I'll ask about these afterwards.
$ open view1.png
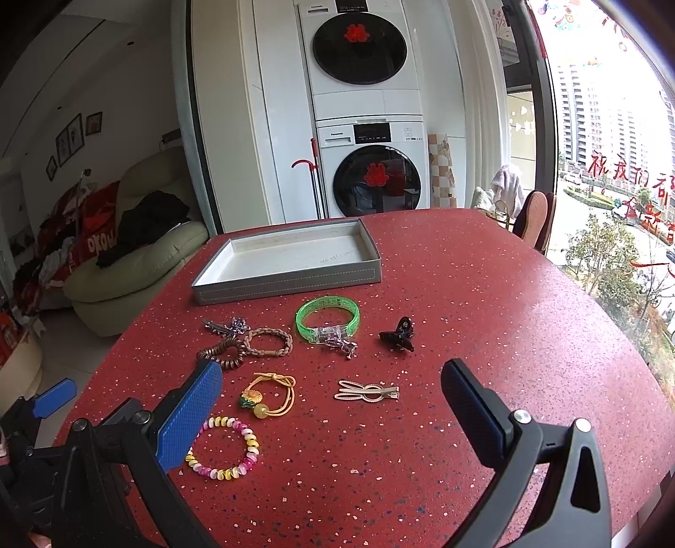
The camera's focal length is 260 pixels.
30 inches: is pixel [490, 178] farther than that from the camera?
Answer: yep
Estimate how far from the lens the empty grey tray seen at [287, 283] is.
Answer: Maybe 14.2 inches.
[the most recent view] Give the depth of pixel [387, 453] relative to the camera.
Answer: About 6.4 inches.
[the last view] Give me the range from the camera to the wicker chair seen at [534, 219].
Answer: 27.1 inches, roughly.
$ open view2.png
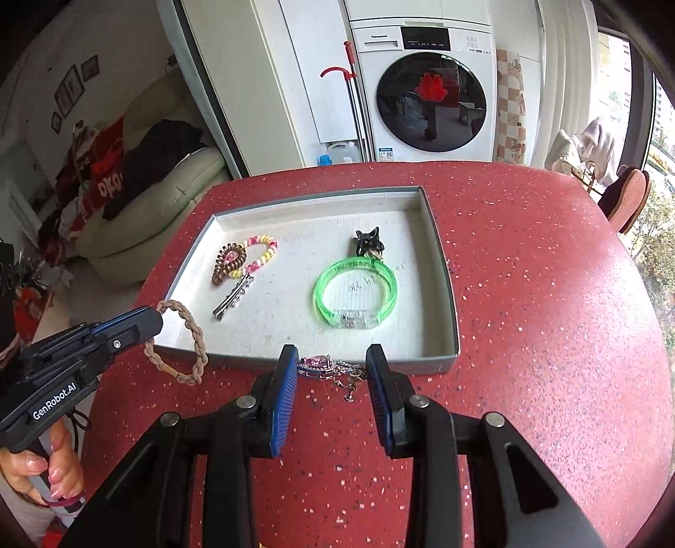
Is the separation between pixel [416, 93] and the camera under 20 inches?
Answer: nope
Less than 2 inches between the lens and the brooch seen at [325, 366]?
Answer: nope
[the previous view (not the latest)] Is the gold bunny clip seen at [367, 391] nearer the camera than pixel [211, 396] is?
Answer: nope
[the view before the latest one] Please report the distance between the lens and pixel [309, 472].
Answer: The camera is 6.1 inches from pixel [309, 472].
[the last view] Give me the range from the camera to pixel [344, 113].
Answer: It's roughly 39.6 inches from the lens.
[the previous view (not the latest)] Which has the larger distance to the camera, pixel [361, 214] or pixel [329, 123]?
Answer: Pixel [361, 214] is further.
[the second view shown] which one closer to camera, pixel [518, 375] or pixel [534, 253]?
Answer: Should be pixel [518, 375].
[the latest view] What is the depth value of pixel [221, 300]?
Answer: It's roughly 10.9 inches from the lens.
